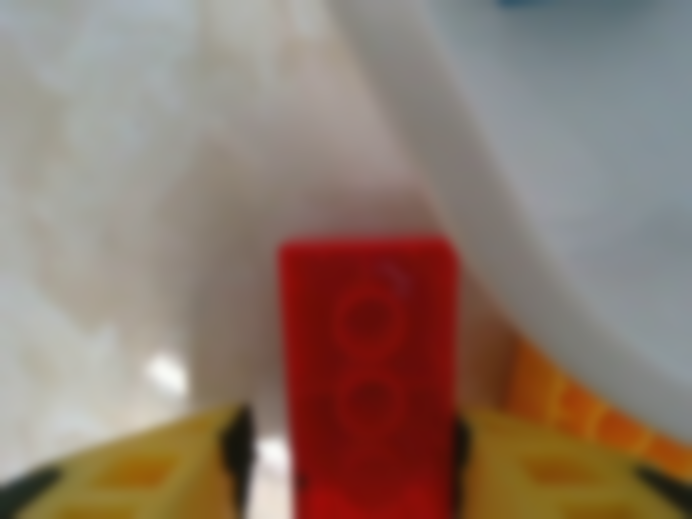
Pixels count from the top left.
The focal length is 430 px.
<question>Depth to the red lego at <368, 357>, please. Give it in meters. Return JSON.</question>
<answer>{"result_m": 0.076}</answer>
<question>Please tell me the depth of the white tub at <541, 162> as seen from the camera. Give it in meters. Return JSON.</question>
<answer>{"result_m": 0.095}</answer>
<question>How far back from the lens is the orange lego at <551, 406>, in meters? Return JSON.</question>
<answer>{"result_m": 0.084}</answer>
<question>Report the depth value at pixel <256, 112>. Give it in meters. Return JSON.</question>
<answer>{"result_m": 0.091}</answer>
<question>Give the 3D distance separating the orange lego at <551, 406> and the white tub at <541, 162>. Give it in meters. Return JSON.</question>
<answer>{"result_m": 0.052}</answer>
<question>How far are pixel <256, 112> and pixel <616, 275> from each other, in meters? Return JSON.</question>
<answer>{"result_m": 0.092}</answer>
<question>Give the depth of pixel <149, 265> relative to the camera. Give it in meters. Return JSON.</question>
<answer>{"result_m": 0.095}</answer>
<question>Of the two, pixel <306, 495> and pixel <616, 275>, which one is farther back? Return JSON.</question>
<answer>{"result": "pixel <616, 275>"}</answer>
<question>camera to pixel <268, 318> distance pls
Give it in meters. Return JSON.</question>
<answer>{"result_m": 0.098}</answer>
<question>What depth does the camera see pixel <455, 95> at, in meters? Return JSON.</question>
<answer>{"result_m": 0.093}</answer>
